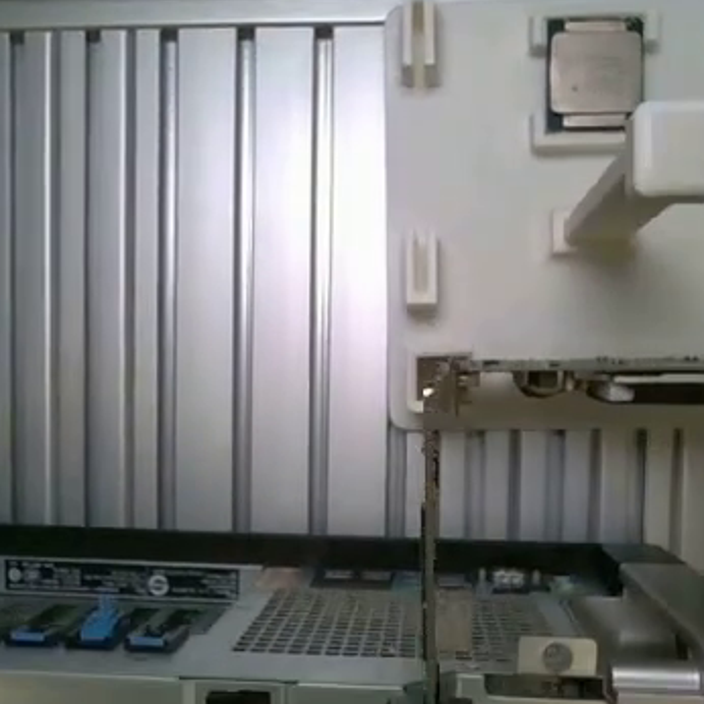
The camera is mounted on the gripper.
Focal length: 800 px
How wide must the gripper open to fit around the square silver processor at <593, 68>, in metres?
0.043 m

